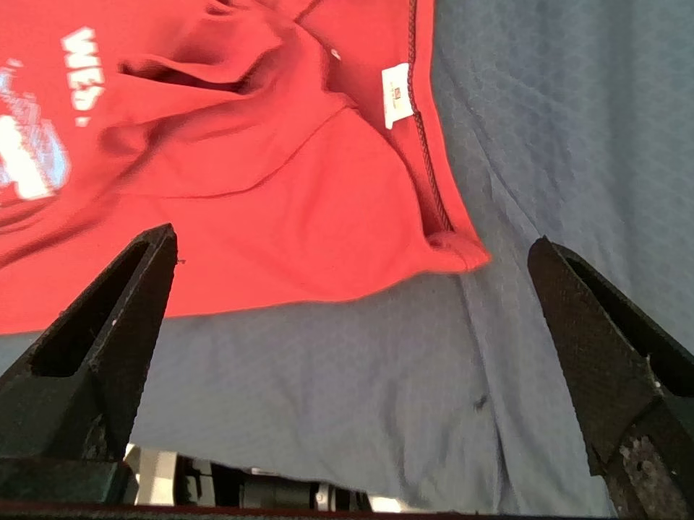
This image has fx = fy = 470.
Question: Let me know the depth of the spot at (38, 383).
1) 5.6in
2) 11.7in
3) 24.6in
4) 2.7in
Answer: 4) 2.7in

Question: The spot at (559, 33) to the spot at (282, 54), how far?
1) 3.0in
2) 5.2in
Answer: 2) 5.2in

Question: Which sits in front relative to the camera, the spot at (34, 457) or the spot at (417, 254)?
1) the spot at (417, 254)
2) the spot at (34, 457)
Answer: 2) the spot at (34, 457)

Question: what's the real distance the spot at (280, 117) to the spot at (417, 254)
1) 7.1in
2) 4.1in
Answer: 2) 4.1in

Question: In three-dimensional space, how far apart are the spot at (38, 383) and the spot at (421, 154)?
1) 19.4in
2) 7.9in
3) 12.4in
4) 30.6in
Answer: 2) 7.9in

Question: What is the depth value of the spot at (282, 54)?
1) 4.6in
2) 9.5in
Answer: 2) 9.5in

